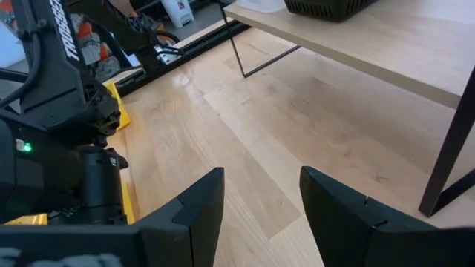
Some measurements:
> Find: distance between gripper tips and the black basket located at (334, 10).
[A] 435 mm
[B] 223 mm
[B] 223 mm
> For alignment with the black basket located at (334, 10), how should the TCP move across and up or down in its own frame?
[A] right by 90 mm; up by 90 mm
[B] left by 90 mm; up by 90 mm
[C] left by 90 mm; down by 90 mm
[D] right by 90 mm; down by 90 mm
[A] right by 90 mm; up by 90 mm
